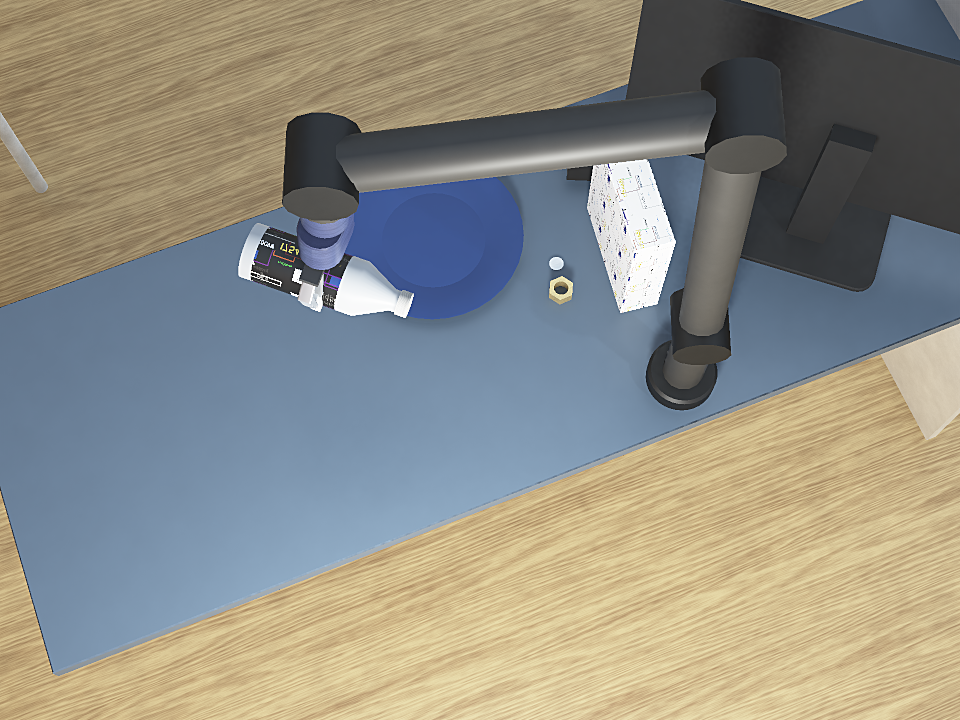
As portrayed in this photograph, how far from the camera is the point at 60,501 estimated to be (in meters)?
1.864

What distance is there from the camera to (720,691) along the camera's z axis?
2587 mm

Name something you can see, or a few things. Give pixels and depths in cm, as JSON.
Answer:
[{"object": "nut", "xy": [563, 283], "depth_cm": 195.7}, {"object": "box", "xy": [631, 231], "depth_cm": 176.6}]

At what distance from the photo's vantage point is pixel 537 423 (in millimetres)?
1898

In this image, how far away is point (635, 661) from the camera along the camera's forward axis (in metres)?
2.607

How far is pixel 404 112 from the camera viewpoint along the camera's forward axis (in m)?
3.018

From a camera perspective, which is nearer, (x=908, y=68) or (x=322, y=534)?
(x=908, y=68)

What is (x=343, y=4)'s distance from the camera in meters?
3.115

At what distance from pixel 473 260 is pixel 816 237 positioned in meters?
0.490

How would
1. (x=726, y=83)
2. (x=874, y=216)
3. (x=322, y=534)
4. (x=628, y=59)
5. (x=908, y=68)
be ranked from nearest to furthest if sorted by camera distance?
1. (x=726, y=83)
2. (x=908, y=68)
3. (x=322, y=534)
4. (x=874, y=216)
5. (x=628, y=59)

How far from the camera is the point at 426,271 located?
197.3cm

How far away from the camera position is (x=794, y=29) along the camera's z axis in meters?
1.594

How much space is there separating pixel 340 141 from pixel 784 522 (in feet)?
5.440

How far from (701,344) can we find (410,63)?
1576 millimetres

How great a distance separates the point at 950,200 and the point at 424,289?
0.721 metres

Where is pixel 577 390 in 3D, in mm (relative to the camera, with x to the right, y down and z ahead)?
(135, 42, 1914)

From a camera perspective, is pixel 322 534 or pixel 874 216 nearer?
pixel 322 534

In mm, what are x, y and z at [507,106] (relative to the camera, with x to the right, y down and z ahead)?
(60, -555, 3022)
